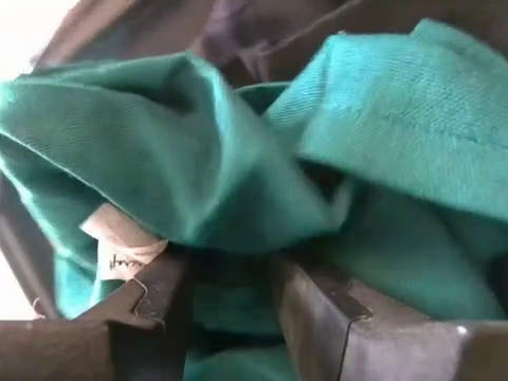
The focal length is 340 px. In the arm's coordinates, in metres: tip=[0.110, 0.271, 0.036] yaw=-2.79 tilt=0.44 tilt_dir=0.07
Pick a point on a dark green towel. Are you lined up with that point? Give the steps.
Dark green towel: at (180, 138)
Where the gripper would land: (236, 254)
Offset right in the picture ≈ -0.007 m
Offset up in the picture ≈ 0.038 m
Picture right, in the arm's axes = (cos(yaw), sin(yaw)) = (cos(-2.79), sin(-2.79)) = (-0.939, -0.344)
Picture up, in the arm's axes = (-sin(yaw), cos(yaw)) = (0.344, -0.939)
Move = offset right × picture right + offset up × picture up = -0.007 × (-0.939, -0.344) + 0.038 × (0.344, -0.939) = (0.020, -0.033) m
New position = tip + move = (0.110, 0.271) + (0.020, -0.033) = (0.130, 0.238) m
Length of the move = √(0.020² + (-0.033)²) = 0.039 m
Lined up (within 0.02 m)? 0.039 ≥ 0.02, so no
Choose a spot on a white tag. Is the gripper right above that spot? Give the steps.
White tag: at (118, 249)
Where the gripper would land: (236, 254)
Offset right in the picture ≈ -0.021 m
Offset up in the picture ≈ 0.010 m
Picture right, in the arm's axes = (cos(yaw), sin(yaw)) = (cos(-2.79), sin(-2.79)) = (-0.939, -0.344)
Picture up, in the arm's axes = (-sin(yaw), cos(yaw)) = (0.344, -0.939)
Move = offset right × picture right + offset up × picture up = -0.021 × (-0.939, -0.344) + 0.010 × (0.344, -0.939) = (0.023, -0.002) m
New position = tip + move = (0.110, 0.271) + (0.023, -0.002) = (0.133, 0.269) m
Length of the move = √(0.023² + (-0.002)²) = 0.023 m
Lined up (within 0.02 m)? 0.023 ≥ 0.02, so no
